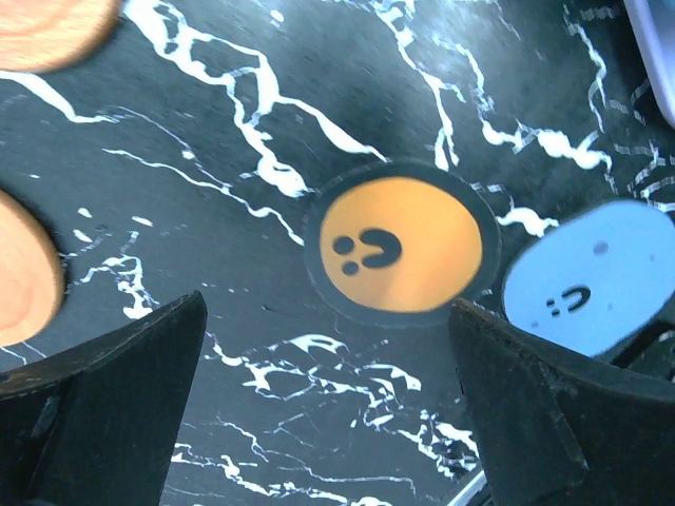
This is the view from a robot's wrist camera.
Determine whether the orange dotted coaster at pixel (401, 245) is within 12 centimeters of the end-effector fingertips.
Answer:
Yep.
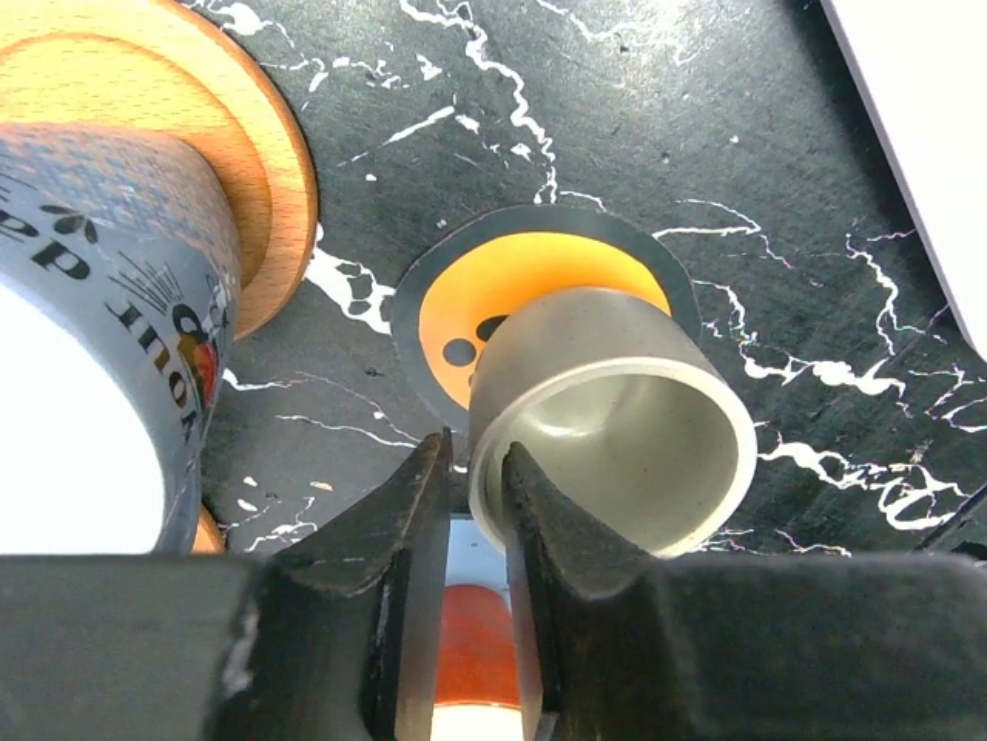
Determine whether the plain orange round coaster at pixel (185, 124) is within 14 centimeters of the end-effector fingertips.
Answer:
Yep.
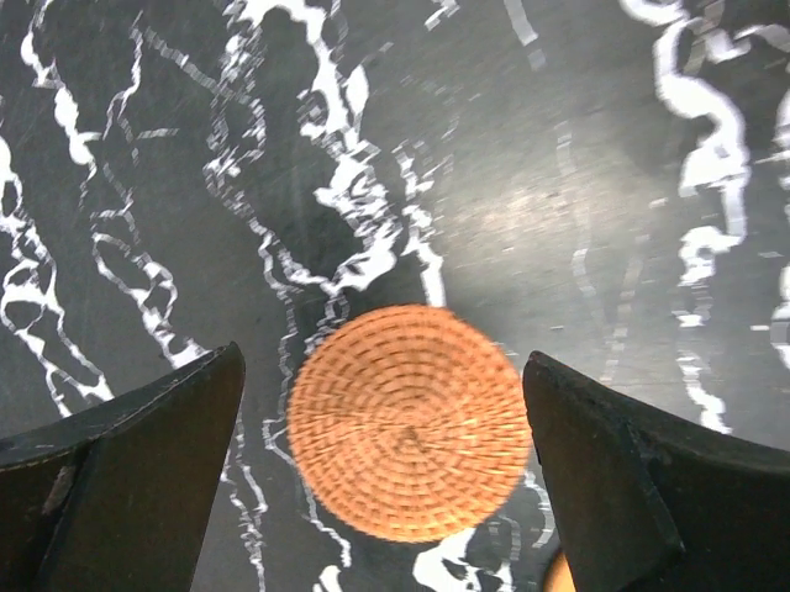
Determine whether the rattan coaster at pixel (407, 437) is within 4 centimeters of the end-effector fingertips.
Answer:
Nope.
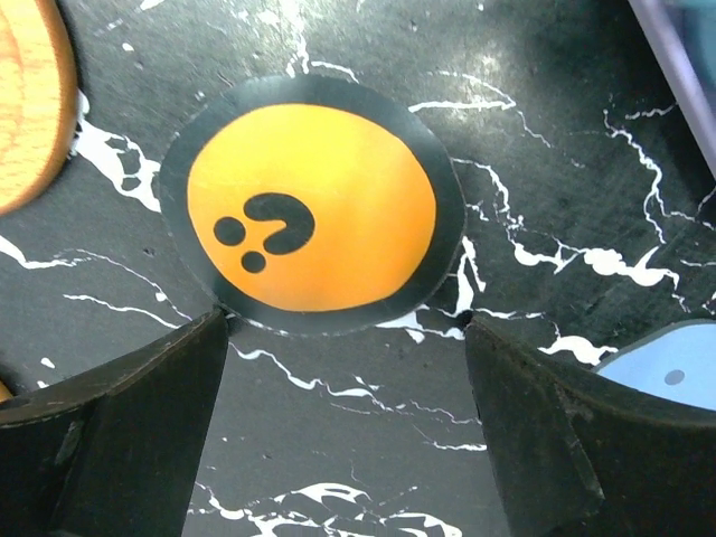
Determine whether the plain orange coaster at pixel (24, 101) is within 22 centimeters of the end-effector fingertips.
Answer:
Yep.
